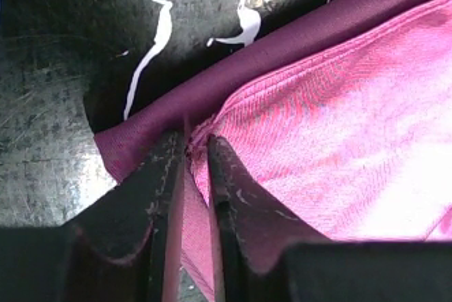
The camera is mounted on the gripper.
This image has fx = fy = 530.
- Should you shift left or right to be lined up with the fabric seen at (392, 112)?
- Going by the photo, right.
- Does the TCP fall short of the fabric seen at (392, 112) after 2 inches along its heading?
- no
